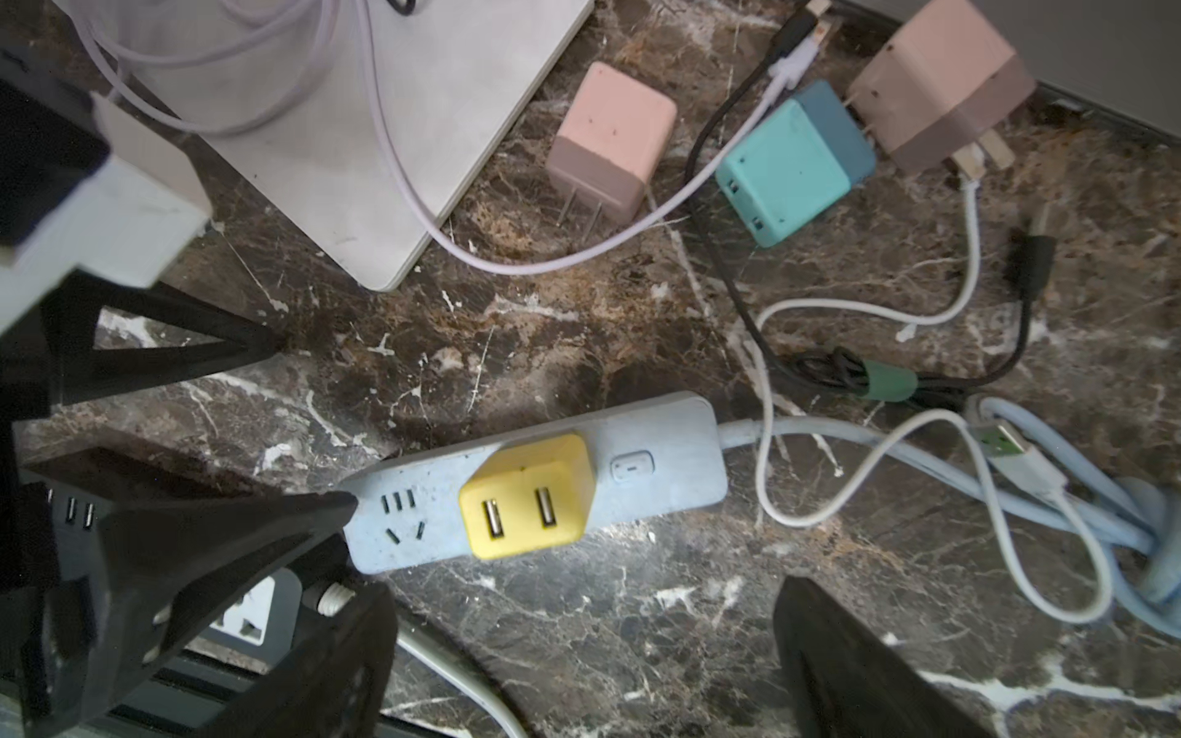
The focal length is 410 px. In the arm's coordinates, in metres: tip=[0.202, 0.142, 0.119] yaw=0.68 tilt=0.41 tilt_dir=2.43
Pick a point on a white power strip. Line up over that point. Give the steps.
White power strip: at (654, 447)
Going straight down, the gripper lands at: (606, 481)
Gap right in the picture ≈ 0.021 m
Gap up in the picture ≈ 0.014 m
Picture right, in the arm's axes = (cos(yaw), sin(yaw)) = (cos(0.68), sin(0.68)) = (0.778, 0.629)
Picture up, in the arm's axes = (-sin(yaw), cos(yaw)) = (-0.629, 0.778)
Move = gap right × picture right + gap up × picture up = 0.021 × (0.778, 0.629) + 0.014 × (-0.629, 0.778) = (0.008, 0.024) m
Target = tip + move = (0.202, 0.142) + (0.008, 0.024) = (0.210, 0.166) m
Distance to move = √(0.008² + 0.024²) = 0.025 m
Lined up before moving (within 0.02 m)? 0.025 ≥ 0.02, so no
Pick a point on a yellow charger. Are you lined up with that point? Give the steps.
Yellow charger: at (526, 498)
Going straight down, the gripper lands at: (606, 481)
Gap right in the picture ≈ -0.024 m
Gap up in the picture ≈ 0.009 m (as if seen from straight overhead; perspective puts the point's pixel below the landing spot)
Picture right, in the arm's axes = (cos(yaw), sin(yaw)) = (cos(0.68), sin(0.68)) = (0.778, 0.629)
Picture up, in the arm's axes = (-sin(yaw), cos(yaw)) = (-0.629, 0.778)
Move = gap right × picture right + gap up × picture up = -0.024 × (0.778, 0.629) + 0.009 × (-0.629, 0.778) = (-0.024, -0.008) m
Target = tip + move = (0.202, 0.142) + (-0.024, -0.008) = (0.178, 0.134) m
Distance to move = √((-0.024)² + (-0.008)²) = 0.025 m
Lined up (within 0.02 m)? 0.025 ≥ 0.02, so no
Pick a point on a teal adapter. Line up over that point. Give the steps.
Teal adapter: at (801, 160)
Going straight down, the gripper lands at: (606, 481)
Gap right in the picture ≈ 0.076 m
Gap up in the picture ≈ 0.123 m
Picture right, in the arm's axes = (cos(yaw), sin(yaw)) = (cos(0.68), sin(0.68)) = (0.778, 0.629)
Picture up, in the arm's axes = (-sin(yaw), cos(yaw)) = (-0.629, 0.778)
Move = gap right × picture right + gap up × picture up = 0.076 × (0.778, 0.629) + 0.123 × (-0.629, 0.778) = (-0.018, 0.143) m
Target = tip + move = (0.202, 0.142) + (-0.018, 0.143) = (0.184, 0.285) m
Distance to move = √((-0.018)² + 0.143²) = 0.144 m
Lined up before moving (within 0.02 m)? 0.144 ≥ 0.02, so no
